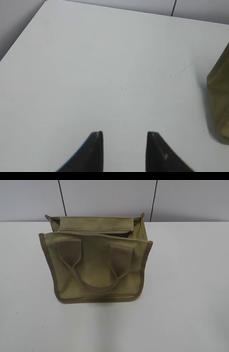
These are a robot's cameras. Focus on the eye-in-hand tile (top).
Q1. Is it more than 900 mm from the camera to point (58, 30)?
A1. no

Q2. Need to know the nearer one: point (134, 55) or point (224, 108).
A2. Point (224, 108), it seems.

Q3. How far from the camera would you say point (94, 35) is?
A3. 596 mm, roughly.

Q4. Point (206, 27) or point (180, 86): which one is nearer the camera?
A4. The closer one is point (180, 86).

Q5. How far away from the viewer does point (80, 1) sit?
A5. It's about 721 mm away.

